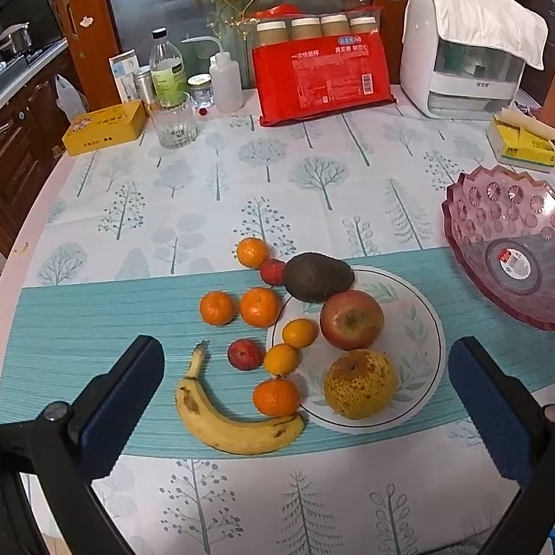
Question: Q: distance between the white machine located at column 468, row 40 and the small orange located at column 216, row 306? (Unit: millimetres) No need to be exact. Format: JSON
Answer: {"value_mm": 610}

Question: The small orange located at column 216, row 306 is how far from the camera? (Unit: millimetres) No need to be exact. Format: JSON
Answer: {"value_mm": 362}

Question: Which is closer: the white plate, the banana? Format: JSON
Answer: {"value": "banana"}

